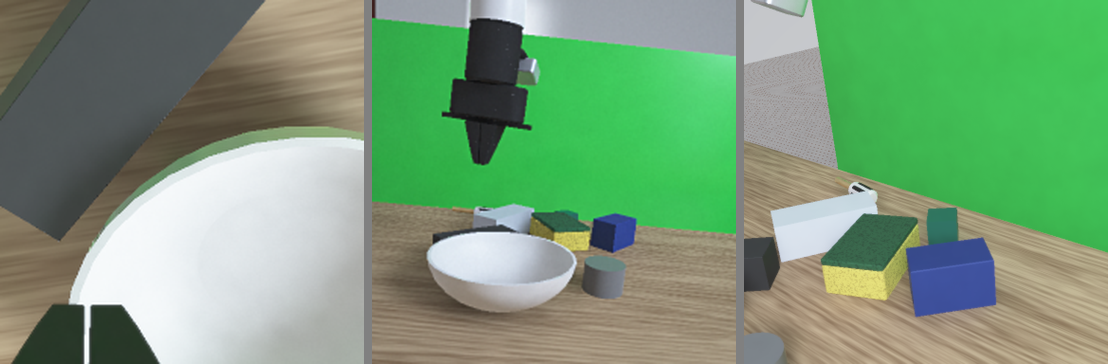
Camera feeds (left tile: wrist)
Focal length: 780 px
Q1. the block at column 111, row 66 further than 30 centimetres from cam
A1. nope

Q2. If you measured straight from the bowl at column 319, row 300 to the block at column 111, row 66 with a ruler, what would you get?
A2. About 13.6 centimetres apart.

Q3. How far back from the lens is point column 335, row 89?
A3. I'd say 26.2 centimetres.

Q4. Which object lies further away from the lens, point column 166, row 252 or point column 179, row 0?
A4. point column 166, row 252

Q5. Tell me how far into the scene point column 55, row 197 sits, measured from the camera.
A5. Maybe 23.8 centimetres.

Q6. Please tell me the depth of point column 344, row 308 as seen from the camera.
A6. It's 30.5 centimetres away.

